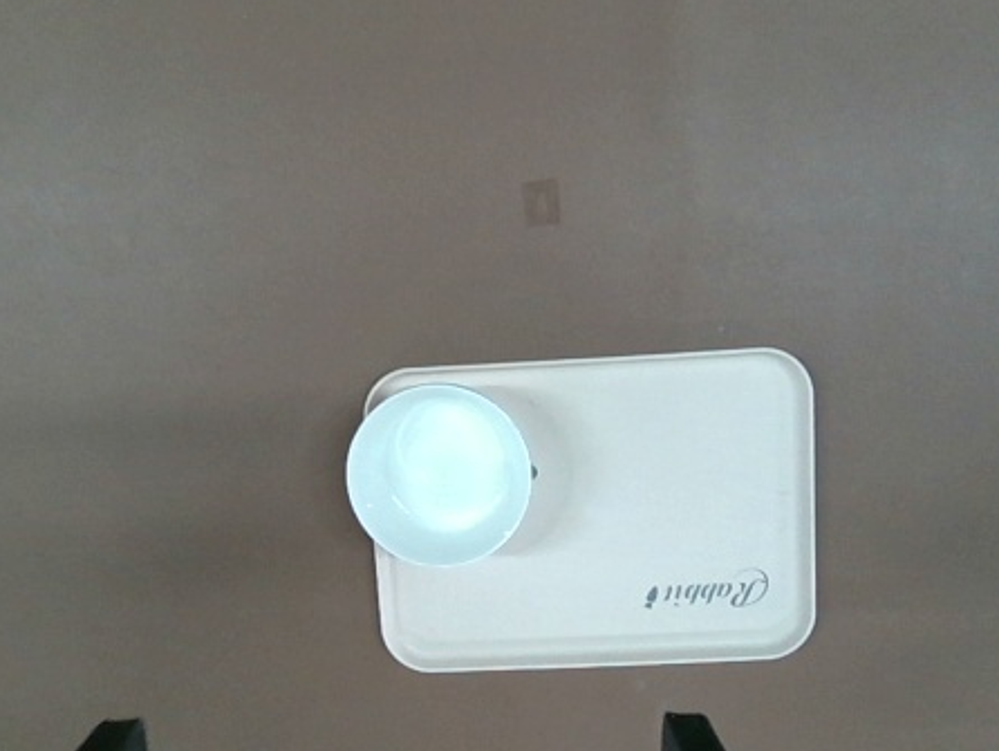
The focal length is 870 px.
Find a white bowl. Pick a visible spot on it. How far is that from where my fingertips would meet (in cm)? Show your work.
Where the fingertips would meet: pixel (409, 732), depth ≈ 16.4 cm
White bowl: pixel (440, 462), depth ≈ 59.2 cm
Forward = object depth − fingertip depth = 59.2 − 16.4 = 42.8 cm
Right of the fingertips ≈ -0.6 cm
Down from the fingertips ≈ -2.2 cm
Straight-line distance = √(forward² + right² + down²) = √(42.8² + (-0.6)² + (-2.2)²) = 42.9 cm
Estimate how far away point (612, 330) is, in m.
0.592
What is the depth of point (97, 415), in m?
0.621
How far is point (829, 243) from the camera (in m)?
0.576
